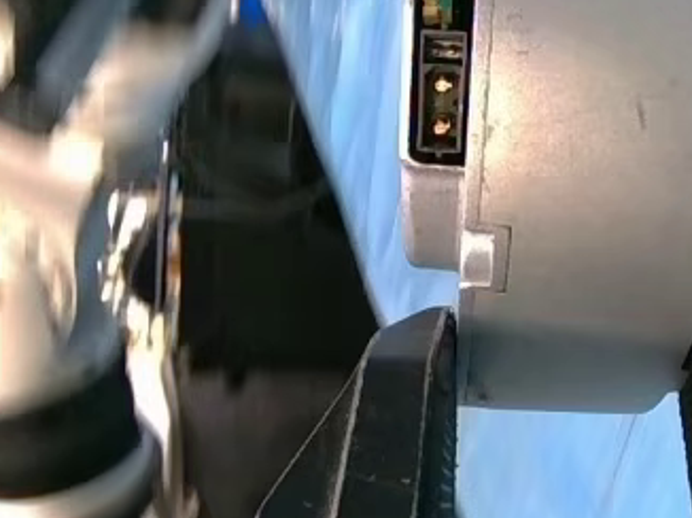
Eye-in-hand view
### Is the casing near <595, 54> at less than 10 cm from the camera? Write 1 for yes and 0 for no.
1

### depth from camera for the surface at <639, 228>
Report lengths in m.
The camera is 0.076 m from the surface at <639, 228>.

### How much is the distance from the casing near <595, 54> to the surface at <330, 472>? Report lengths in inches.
Approximately 1.7 in.

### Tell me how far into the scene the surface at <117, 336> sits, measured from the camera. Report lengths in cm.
The camera is 27.0 cm from the surface at <117, 336>.

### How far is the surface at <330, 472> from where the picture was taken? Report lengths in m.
0.070 m or so.

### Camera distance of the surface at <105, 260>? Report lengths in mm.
I'd say 250 mm.

